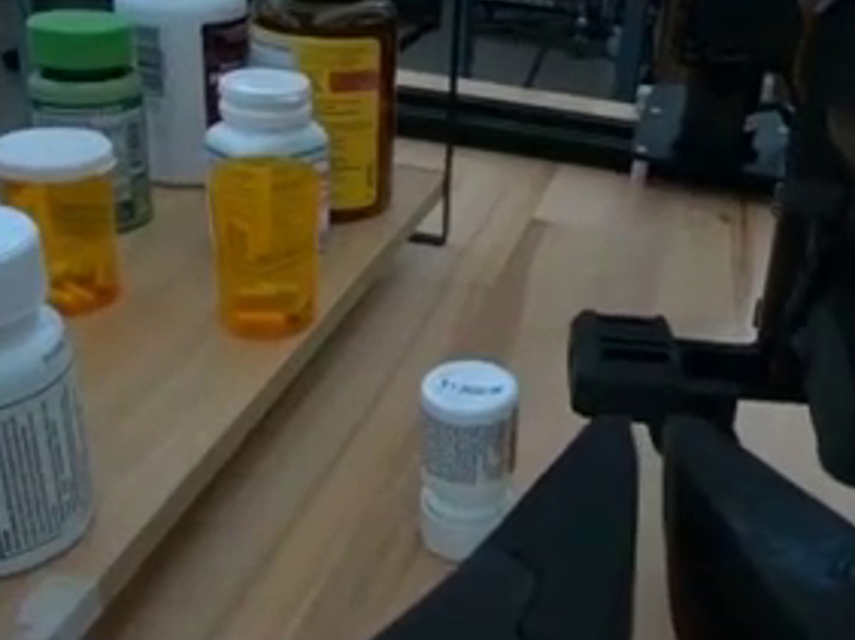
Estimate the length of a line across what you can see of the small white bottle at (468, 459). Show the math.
Physical span ≈ 3.3 cm
Edge pixels: (419, 459), (513, 459)
Span in the image = 513 − 419 = 94 px
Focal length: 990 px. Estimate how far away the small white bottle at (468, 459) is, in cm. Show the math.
Depth = focal length × physical span ÷ span in the image = 990 × 3.3 ÷ 94 = 34.8 cm
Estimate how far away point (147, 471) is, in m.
0.321
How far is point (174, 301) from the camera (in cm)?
41.8
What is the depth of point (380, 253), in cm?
48.9
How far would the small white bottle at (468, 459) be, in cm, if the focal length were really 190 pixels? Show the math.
Depth = focal length × physical span ÷ span in the image = 190 × 3.3 ÷ 94 = 6.7 cm
